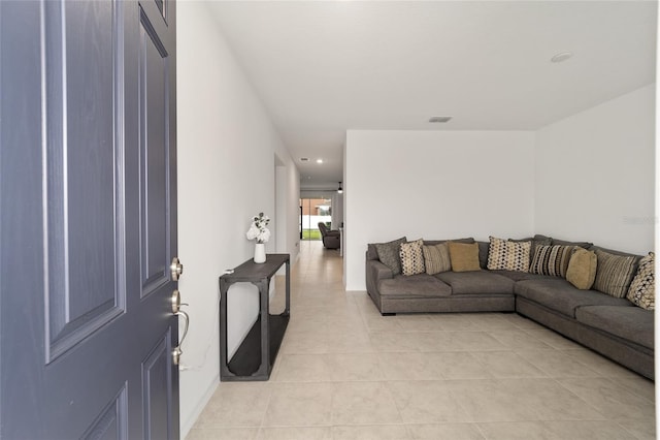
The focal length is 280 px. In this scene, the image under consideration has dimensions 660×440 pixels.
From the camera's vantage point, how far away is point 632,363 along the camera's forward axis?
7.32 feet

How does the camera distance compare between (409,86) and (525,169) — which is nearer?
(409,86)

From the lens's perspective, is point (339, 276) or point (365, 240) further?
point (339, 276)

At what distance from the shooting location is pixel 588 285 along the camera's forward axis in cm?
306

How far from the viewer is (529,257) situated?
4.09 meters

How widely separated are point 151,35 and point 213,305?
1709 millimetres

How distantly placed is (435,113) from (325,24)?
235 cm

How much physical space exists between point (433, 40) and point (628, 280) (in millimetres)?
3044

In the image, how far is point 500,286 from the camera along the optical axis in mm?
3619

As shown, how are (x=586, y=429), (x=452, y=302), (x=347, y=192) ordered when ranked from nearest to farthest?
(x=586, y=429)
(x=452, y=302)
(x=347, y=192)

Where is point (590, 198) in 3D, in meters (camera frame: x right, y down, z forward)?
(3.42, -0.28, 3.63)

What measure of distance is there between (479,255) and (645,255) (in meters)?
1.71

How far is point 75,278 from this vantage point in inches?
20.9

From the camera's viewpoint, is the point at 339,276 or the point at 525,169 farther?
the point at 339,276

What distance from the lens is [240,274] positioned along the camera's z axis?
7.37 ft

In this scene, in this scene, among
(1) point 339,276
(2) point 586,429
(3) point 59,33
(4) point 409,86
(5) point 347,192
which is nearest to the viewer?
(3) point 59,33

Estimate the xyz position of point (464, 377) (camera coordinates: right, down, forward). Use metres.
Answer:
(1.08, 1.27, 2.22)

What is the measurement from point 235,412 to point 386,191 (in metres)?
3.64

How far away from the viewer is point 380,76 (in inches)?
110

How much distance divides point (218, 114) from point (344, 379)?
7.46 ft

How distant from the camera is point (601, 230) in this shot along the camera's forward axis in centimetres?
347

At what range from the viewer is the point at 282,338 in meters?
2.80

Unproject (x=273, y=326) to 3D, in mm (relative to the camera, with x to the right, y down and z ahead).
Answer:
(-621, 1179, 3051)
